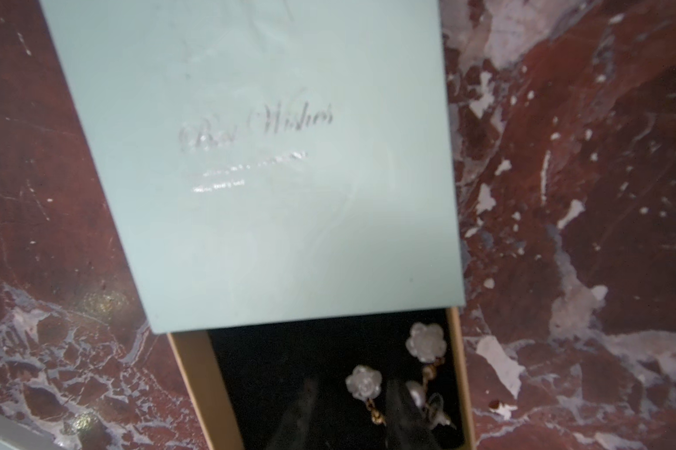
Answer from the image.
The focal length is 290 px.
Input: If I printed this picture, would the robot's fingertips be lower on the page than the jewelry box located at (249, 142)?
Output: yes
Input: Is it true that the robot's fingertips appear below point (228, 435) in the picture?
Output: no
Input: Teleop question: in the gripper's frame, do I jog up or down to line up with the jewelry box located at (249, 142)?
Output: up
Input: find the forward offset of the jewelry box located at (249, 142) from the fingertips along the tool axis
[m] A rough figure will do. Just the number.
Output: 0.01
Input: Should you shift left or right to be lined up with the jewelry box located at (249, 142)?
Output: left
